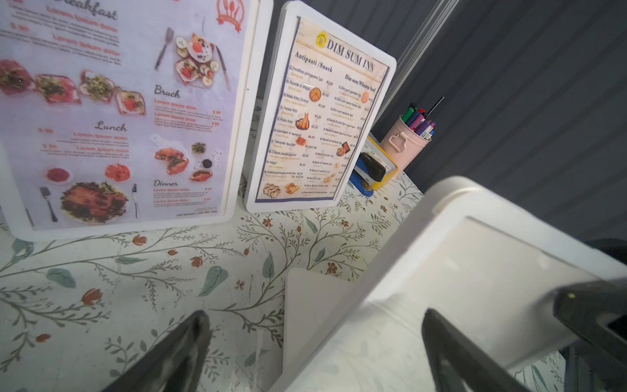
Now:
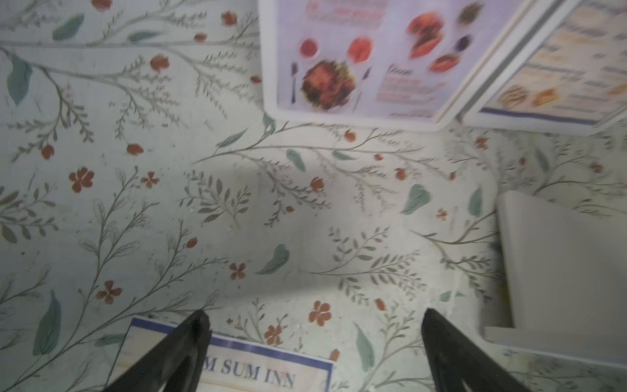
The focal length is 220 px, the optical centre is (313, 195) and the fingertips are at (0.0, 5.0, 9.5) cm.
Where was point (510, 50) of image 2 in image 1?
[243, 166]
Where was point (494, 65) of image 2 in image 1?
[238, 174]
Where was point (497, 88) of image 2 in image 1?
[256, 186]
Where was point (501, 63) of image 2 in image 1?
[242, 173]
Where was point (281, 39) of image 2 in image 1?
[17, 170]
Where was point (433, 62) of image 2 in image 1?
[191, 175]
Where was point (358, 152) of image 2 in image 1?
[148, 252]
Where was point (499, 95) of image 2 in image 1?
[262, 190]
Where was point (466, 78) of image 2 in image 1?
[225, 183]
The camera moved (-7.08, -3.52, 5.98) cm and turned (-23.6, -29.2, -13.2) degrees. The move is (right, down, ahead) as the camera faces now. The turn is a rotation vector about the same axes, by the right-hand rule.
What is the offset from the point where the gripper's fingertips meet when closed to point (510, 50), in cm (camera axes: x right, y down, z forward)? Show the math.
Match in image 1: (243, 166)
Lens distortion: small
Corrected for the turn = (243, 166) rotated by (23.6, 29.2, 13.2) degrees = (379, 59)
Disparity in x = 379 - 510 = -131 px
Pixels from centre = 379 - 313 = 66 px
Depth = (focal length * move right - pixels from centre * move ahead) / disparity = (220 * (-7.08) - 66 * 5.98) / (-131) = (-1557.6 - 394.68) / (-131) = -1952.28 / (-131) = 14.9 cm
Right of the camera ~ 13.4 cm
Down from the camera ~ -9.2 cm
From the fingertips = (right, down, depth) - fingertips = (13.4, -9.2, 14.9) - (0.0, 5.0, 9.5) = (13.4, -14.2, 5.4) cm
Between the fingers? no
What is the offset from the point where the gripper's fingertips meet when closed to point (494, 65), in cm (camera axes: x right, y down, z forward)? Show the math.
Match in image 1: (238, 174)
Lens distortion: small
Corrected for the turn = (238, 174) rotated by (23.6, 29.2, 13.2) degrees = (371, 69)
Disparity in x = 371 - 494 = -123 px
Pixels from centre = 371 - 313 = 58 px
Depth = (focal length * move right - pixels from centre * move ahead) / disparity = (220 * (-7.08) - 58 * 5.98) / (-123) = (-1557.6 - 346.84) / (-123) = -1904.44 / (-123) = 15.5 cm
Right of the camera ~ 12.8 cm
Down from the camera ~ -8.6 cm
From the fingertips = (right, down, depth) - fingertips = (12.8, -8.6, 15.5) - (0.0, 5.0, 9.5) = (12.8, -13.6, 6.0) cm
Between the fingers? no
